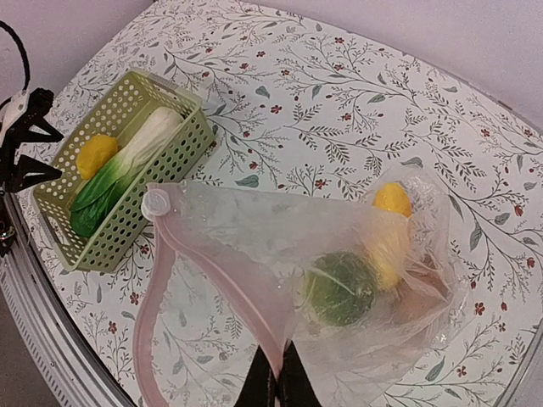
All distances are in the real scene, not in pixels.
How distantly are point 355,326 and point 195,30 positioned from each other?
0.646 m

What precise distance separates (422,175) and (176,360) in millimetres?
401

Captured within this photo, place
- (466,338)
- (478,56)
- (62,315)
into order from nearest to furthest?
(466,338) → (478,56) → (62,315)

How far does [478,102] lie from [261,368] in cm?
49.2

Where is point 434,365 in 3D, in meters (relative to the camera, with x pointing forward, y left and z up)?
(0.263, -0.188, -0.191)

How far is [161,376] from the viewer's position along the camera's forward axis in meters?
0.315

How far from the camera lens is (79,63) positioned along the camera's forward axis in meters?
0.654

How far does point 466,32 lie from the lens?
12.72 inches

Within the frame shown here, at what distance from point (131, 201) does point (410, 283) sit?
351 millimetres

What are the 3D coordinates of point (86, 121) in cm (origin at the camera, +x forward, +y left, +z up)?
(41.0, 31.7, 13.7)

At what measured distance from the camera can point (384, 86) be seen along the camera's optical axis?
0.407 m

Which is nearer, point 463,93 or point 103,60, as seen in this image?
point 463,93

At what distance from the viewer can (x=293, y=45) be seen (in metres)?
0.476

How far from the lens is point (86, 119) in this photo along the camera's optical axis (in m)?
0.408

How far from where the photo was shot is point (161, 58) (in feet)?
1.778

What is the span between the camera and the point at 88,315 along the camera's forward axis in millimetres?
367

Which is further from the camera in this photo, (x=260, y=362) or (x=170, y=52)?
(x=170, y=52)

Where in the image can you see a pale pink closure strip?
(151, 292)
